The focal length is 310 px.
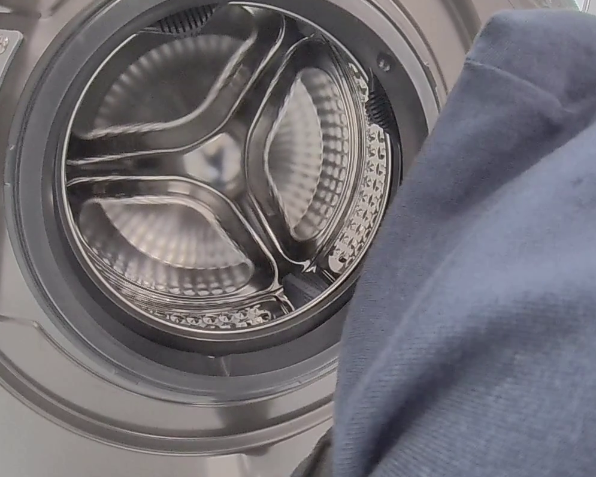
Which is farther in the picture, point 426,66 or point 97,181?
point 97,181

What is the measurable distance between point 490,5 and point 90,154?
0.503 meters

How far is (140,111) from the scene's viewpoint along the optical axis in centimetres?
41.2

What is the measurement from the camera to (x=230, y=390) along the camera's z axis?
24.4 centimetres

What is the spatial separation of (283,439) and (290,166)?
409 millimetres

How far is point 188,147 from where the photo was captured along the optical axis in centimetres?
44.0

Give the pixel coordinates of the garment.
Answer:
(567, 316)

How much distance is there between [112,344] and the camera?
0.663 ft

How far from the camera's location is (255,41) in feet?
1.444

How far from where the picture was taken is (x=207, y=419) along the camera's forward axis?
249 mm

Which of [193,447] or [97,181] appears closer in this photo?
[193,447]

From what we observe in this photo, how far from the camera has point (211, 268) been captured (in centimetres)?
52.4

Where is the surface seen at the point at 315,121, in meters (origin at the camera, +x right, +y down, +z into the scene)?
(0.027, -0.204, 0.528)

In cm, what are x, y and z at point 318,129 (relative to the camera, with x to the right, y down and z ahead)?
(3.3, -19.1, 53.4)

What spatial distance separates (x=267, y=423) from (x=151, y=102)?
1.426 ft

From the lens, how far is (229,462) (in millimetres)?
268

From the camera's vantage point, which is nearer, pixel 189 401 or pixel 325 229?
pixel 189 401

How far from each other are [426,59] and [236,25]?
33.7 cm
